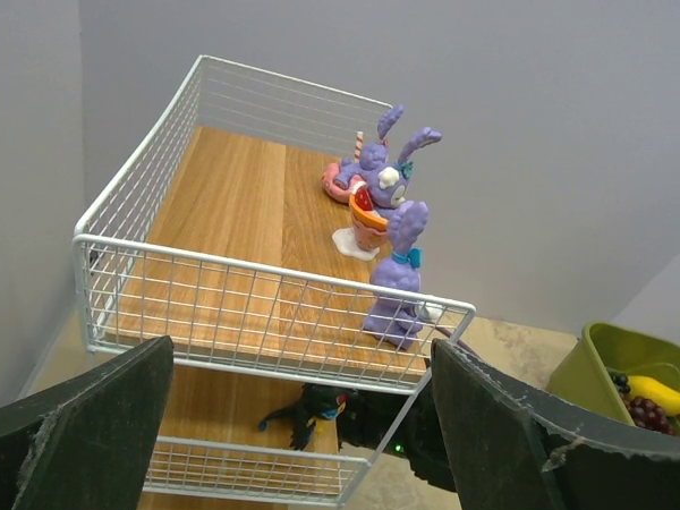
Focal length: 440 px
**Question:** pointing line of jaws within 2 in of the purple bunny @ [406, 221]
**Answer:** no

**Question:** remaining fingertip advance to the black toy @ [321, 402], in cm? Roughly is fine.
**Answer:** 9 cm

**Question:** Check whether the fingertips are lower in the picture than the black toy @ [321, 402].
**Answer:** no

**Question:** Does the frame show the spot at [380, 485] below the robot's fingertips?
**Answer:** yes

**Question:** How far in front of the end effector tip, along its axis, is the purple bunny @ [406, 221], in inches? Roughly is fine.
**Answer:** 4 in

